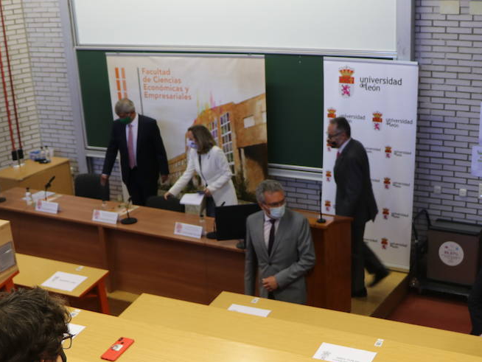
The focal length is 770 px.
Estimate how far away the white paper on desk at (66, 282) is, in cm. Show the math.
Edges: (40, 286), (87, 277)
Actual size across the view ≈ 36.8 cm
Apparent size = √((87 - 40)² + (286 - 277)²) = 48 px
Depth = focal length × actual size / apparent size = 770 × 36.8 / 48 = 590.3 cm
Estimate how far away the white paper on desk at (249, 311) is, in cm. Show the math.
Edges: (228, 306), (269, 314)
Actual size across the view ≈ 28.2 cm
Apparent size = √((269 - 228)² + (314 - 306)²) = 42 px
Depth = focal length × actual size / apparent size = 770 × 28.2 / 42 = 517.0 cm
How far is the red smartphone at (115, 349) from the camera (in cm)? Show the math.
Edges: (106, 360), (128, 338)
Actual size across the view ≈ 16.2 cm
Apparent size = √((128 - 106)² + (360 - 338)²) = 31 px
Depth = focal length × actual size / apparent size = 770 × 16.2 / 31 = 402.4 cm
